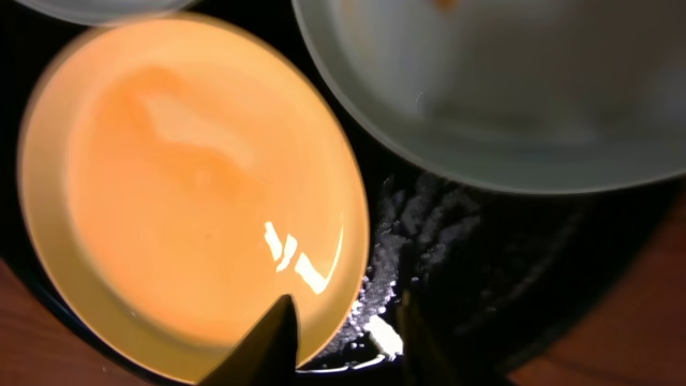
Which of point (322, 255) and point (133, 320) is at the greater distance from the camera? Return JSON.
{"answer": "point (133, 320)"}
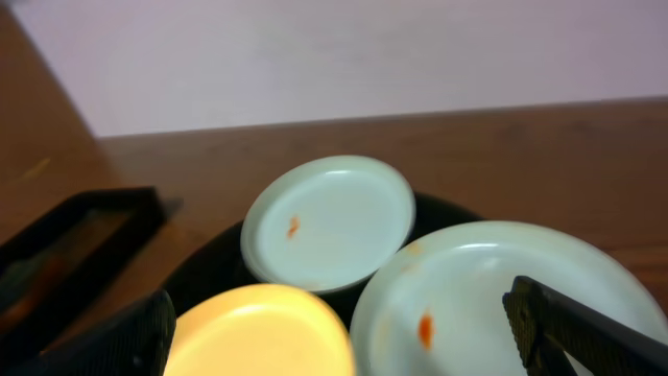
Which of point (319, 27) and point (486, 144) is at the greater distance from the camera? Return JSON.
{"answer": "point (319, 27)"}
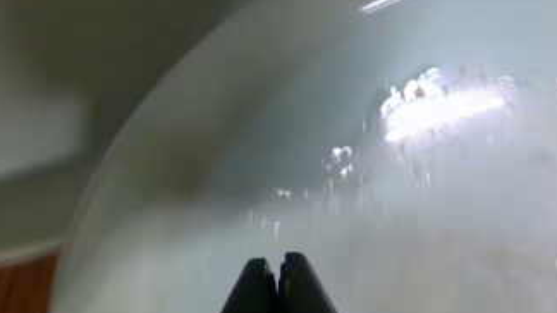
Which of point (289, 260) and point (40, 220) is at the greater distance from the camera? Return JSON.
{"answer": "point (40, 220)"}
